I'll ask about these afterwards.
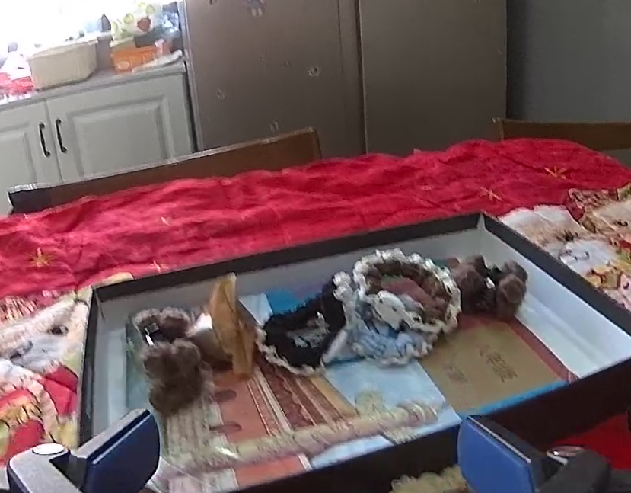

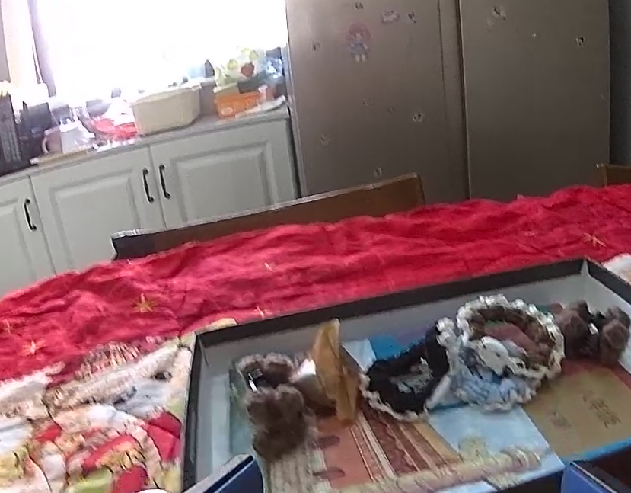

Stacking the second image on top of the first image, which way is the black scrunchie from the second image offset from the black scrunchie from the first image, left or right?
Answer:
right
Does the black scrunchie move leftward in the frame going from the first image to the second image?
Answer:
no
